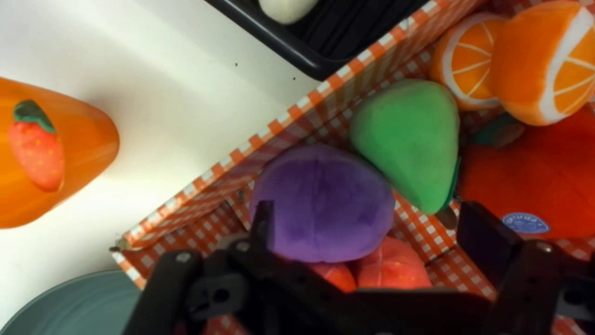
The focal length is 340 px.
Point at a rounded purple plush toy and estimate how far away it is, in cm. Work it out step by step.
Position in the image: (329, 192)
Opposite edges: (256, 184), (389, 229)
Apparent span = √((389 - 256)² + (229 - 184)²) = 140 px
Physical span ≈ 8.1 cm
Distance from the camera = focal length × physical span / apparent span = 340 × 8.1 / 140 = 19.7 cm
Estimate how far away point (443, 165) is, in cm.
18.8
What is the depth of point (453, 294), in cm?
9.4
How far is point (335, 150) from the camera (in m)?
0.20
